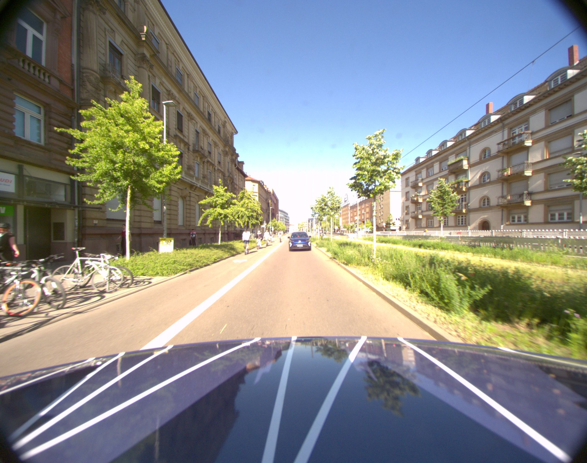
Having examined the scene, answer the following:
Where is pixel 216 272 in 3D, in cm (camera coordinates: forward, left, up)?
(884, 334, -168)

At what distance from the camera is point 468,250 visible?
14.5 metres

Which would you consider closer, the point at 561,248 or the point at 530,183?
the point at 561,248

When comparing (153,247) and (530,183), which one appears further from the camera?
(530,183)

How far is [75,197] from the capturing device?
10.2 metres

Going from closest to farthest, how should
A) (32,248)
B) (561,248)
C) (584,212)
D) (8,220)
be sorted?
(8,220)
(32,248)
(561,248)
(584,212)

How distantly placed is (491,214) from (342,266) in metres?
29.0

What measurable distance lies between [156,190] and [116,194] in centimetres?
180

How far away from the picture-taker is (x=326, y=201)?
1765cm

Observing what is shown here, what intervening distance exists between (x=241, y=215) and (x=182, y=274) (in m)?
18.6

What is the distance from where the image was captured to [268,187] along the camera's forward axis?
77.6 m

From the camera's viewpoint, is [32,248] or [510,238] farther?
[510,238]

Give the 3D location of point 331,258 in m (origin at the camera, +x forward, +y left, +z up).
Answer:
(11.76, -2.11, -1.41)

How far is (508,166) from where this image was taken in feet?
78.9

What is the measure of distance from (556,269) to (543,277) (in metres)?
3.83

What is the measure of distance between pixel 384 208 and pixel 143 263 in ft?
264

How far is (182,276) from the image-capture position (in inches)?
312

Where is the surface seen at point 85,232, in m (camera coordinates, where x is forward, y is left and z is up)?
(10.48, 10.65, 0.04)

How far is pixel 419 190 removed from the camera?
42.1m

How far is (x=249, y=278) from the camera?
25.0 ft

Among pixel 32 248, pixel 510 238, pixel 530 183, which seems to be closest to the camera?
pixel 32 248

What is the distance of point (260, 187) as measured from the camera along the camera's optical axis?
61.4m

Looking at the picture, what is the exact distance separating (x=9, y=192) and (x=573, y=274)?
862 inches
